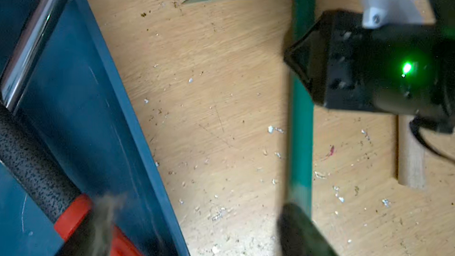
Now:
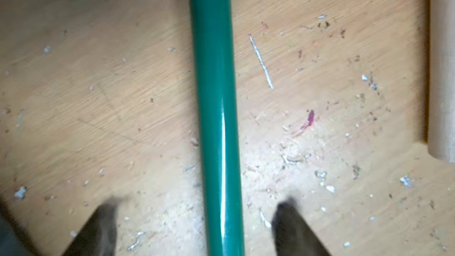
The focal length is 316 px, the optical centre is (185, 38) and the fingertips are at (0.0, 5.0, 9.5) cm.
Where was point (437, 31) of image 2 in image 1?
[402, 109]
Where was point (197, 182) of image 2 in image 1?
[264, 179]
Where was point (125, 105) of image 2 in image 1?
[227, 121]
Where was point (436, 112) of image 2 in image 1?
[402, 156]
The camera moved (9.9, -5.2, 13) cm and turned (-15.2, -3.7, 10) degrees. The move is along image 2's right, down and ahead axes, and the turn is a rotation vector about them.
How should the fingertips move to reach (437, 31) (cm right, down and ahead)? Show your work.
Same point in image 1: (402, 109)
Lens distortion: small, but non-square pixels can throw off triangulation
Estimated depth ≈ 16.8 cm
Right of the camera = (x - centre x) × depth / focal length = (437 - 185) × 16.8 / 316 = 13.4 cm
Down from the camera = (y - centre y) × depth / focal length = (31 - 38) × 16.8 / 316 = -0.4 cm
Offset = (right, down, depth) - fingertips = (13.4, -0.4, 16.8) - (0.0, 5.0, 9.5) = (13.4, -5.4, 7.3) cm
Between the fingers? no
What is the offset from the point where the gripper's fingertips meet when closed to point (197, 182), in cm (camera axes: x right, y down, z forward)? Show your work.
Same point in image 1: (264, 179)
Lens distortion: small
Corrected for the turn = (264, 179) rotated by (15.2, 3.7, -10) degrees = (295, 73)
Shift in y = 73 - 182 = -109 px
Pixels from centre = 73 - 38 = 35 px
Depth = (focal length × move down - pixels from centre × move ahead) / shift = (316 × (-5.2) - 35 × 13) / (-109) = (-1643.2 - 455) / (-109) = -2098.2 / (-109) = 19.2 cm
Right of the camera ≈ 0.7 cm
Down from the camera ≈ 8.2 cm
Offset = (right, down, depth) - fingertips = (0.7, 8.2, 19.2) - (0.0, 5.0, 9.5) = (0.7, 3.2, 9.7) cm
Between the fingers? no
